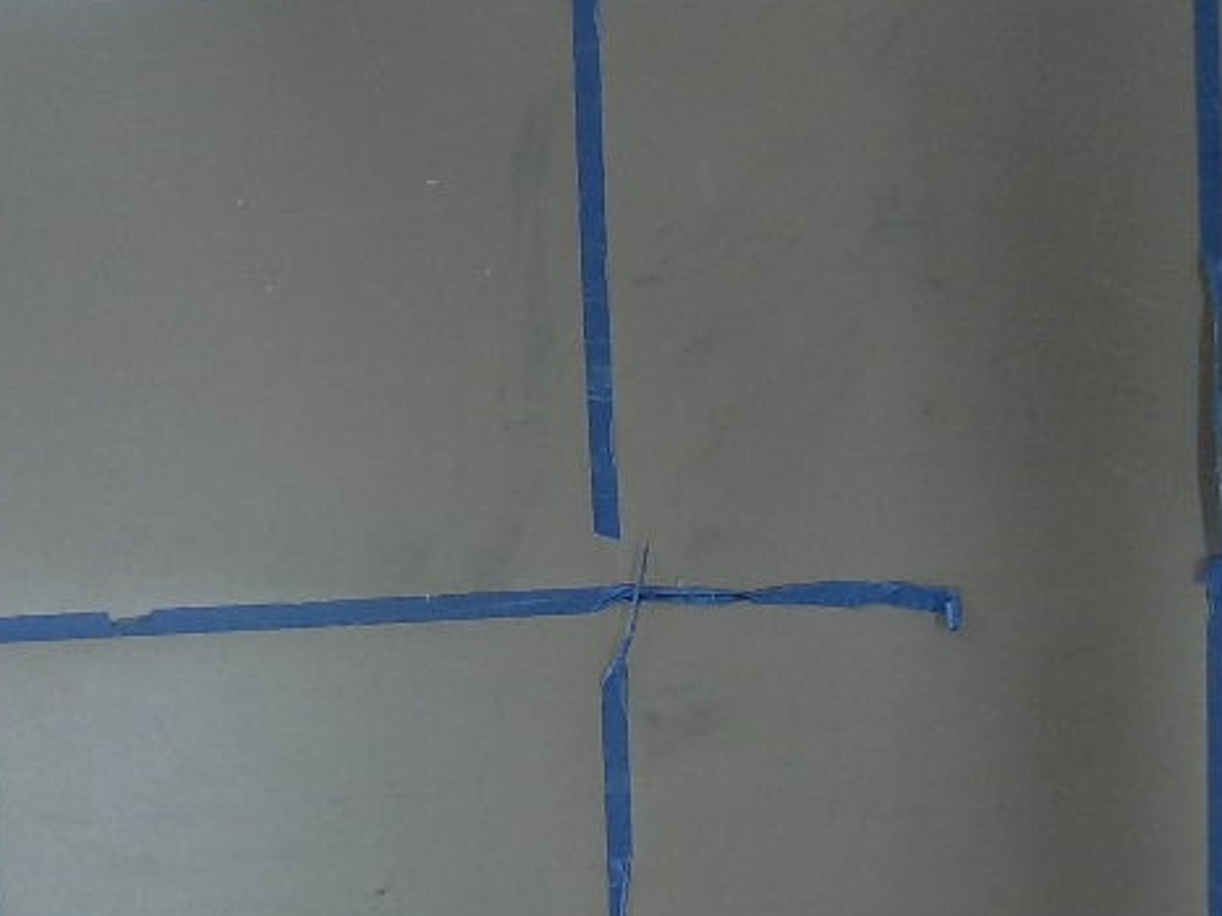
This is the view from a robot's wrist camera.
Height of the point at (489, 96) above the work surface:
0.0 inches
